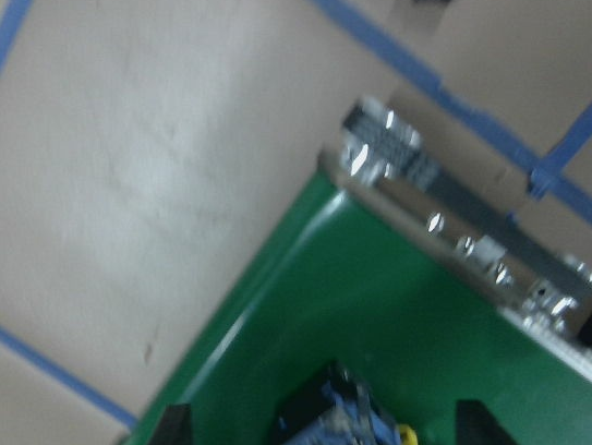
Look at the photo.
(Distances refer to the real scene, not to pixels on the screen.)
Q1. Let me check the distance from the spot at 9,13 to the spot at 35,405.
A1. 22.2 centimeters

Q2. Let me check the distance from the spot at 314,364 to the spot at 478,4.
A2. 18.3 centimeters

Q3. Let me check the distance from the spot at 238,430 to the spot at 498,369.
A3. 11.8 centimeters

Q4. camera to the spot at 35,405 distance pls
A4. 30.0 centimeters

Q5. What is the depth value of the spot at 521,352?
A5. 21.4 centimeters

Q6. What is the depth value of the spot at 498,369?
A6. 21.5 centimeters

